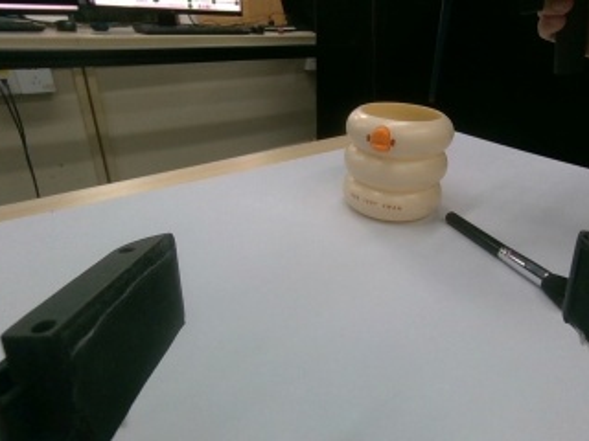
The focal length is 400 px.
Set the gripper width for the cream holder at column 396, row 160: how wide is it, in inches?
3.8 in
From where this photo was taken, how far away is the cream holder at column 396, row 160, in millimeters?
360 mm
